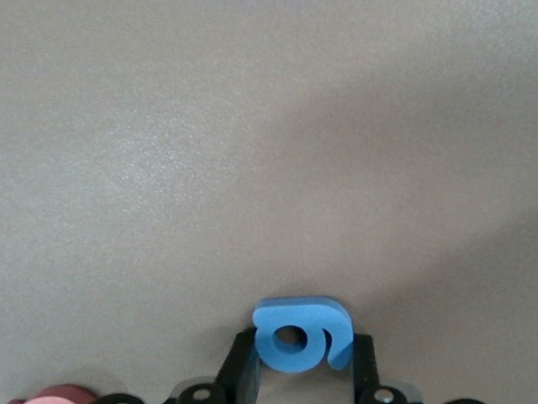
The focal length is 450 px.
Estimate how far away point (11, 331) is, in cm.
16.0
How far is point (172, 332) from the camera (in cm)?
15.9
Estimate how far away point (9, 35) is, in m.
0.145
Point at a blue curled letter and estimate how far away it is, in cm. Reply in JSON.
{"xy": [319, 317], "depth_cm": 14.5}
